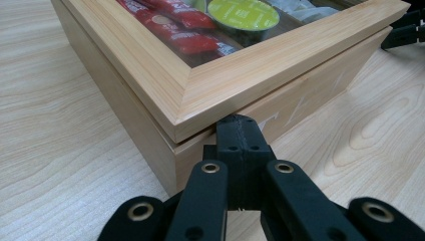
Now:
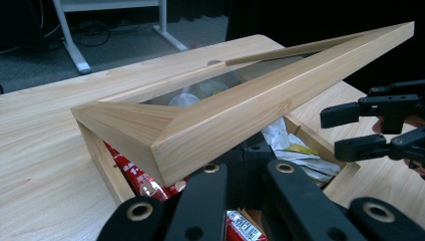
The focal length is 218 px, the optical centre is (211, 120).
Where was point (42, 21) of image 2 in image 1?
out of view
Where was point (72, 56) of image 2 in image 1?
hidden
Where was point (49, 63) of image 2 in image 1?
hidden
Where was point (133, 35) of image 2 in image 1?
out of view
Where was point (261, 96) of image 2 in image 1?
moved
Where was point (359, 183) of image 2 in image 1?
[384, 81]
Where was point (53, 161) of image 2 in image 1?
[25, 43]
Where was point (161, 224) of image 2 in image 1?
on the gripper
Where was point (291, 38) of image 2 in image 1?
out of view
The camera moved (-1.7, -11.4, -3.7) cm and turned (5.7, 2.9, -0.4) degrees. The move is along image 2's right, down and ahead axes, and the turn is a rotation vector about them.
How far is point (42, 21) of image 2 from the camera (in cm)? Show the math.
Match in image 1: out of view, so can't triangulate
Estimated depth ≈ 150.4 cm
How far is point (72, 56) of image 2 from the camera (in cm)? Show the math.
Match in image 1: hidden, so can't triangulate
Estimated depth ≈ 141.0 cm
